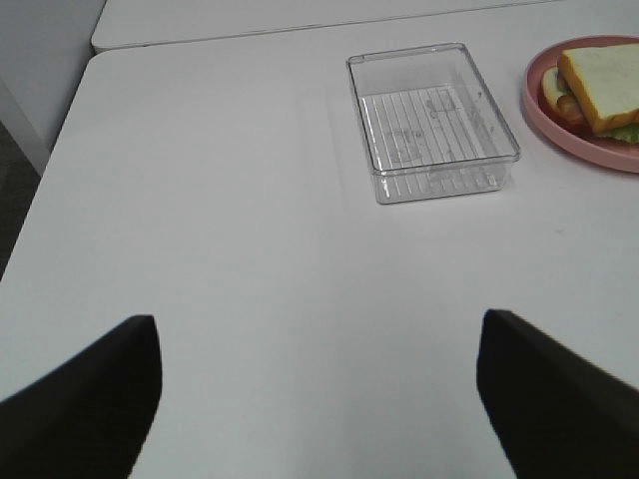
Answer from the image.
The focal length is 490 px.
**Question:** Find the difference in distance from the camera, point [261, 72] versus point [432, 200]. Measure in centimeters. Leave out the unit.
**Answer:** 16.0

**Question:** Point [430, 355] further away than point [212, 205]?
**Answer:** No.

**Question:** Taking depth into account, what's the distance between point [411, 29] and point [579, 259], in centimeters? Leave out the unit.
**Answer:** 39.8

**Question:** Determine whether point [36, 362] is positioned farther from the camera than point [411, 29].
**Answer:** No.

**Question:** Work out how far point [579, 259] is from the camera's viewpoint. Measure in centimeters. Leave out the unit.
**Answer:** 42.0

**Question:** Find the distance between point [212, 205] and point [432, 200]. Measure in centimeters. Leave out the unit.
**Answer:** 21.7

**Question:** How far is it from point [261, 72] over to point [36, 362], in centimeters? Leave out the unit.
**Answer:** 41.5

